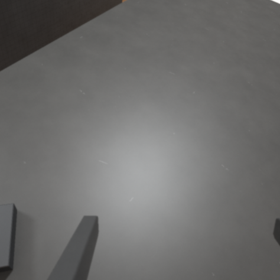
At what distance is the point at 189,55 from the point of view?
595 mm

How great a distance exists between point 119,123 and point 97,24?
32.5 centimetres

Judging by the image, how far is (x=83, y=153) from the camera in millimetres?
356

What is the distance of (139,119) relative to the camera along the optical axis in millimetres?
424

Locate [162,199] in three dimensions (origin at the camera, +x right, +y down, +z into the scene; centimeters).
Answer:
(3.1, 8.5, 33.6)

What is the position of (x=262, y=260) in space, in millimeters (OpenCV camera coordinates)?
(162, 160, 312)

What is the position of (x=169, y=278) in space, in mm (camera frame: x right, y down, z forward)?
(35, 162, 277)

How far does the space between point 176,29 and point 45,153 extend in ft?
1.70

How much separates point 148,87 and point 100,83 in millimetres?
96

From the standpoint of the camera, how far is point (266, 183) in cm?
39.4

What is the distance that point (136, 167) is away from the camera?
0.36m

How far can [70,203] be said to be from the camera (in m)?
0.31

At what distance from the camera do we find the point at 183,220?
1.062 ft

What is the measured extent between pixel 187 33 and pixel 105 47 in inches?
10.33

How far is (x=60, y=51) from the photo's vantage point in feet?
1.63

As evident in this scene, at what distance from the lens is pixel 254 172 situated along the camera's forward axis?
403 mm
